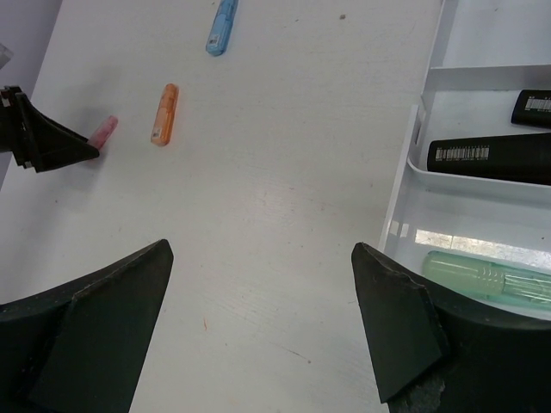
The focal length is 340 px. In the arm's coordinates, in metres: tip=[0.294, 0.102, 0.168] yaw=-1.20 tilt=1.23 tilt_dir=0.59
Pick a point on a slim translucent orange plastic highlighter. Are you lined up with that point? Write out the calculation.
Slim translucent orange plastic highlighter: at (161, 133)
Going straight down, the gripper lands at: (365, 277)
Offset right in the image ≈ -0.245 m
Offset up in the image ≈ 0.191 m
Image right, in the arm's axes = (cos(yaw), sin(yaw)) = (cos(-1.20), sin(-1.20)) = (0.362, -0.932)
Image up, in the arm's axes = (-sin(yaw), cos(yaw)) = (0.932, 0.362)
Move = offset right · image right + offset up · image up = -0.245 · (0.362, -0.932) + 0.191 · (0.932, 0.362) = (0.089, 0.297) m
Goal = tip + move = (0.294, 0.102) + (0.089, 0.297) = (0.383, 0.399) m
Length of the move = √(0.089² + 0.297²) = 0.310 m
Lined up (within 0.02 m)? 0.310 ≥ 0.02, so no
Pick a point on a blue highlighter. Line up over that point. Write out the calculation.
Blue highlighter: at (219, 38)
Going straight down, the gripper lands at: (365, 277)
Offset right in the image ≈ -0.153 m
Offset up in the image ≈ 0.293 m
Image right, in the arm's axes = (cos(yaw), sin(yaw)) = (cos(-1.20), sin(-1.20)) = (0.362, -0.932)
Image up, in the arm's axes = (-sin(yaw), cos(yaw)) = (0.932, 0.362)
Move = offset right · image right + offset up · image up = -0.153 · (0.362, -0.932) + 0.293 · (0.932, 0.362) = (0.218, 0.249) m
Goal = tip + move = (0.294, 0.102) + (0.218, 0.249) = (0.512, 0.351) m
Length of the move = √(0.218² + 0.249²) = 0.331 m
Lined up before moving (within 0.02 m)? 0.331 ≥ 0.02, so no
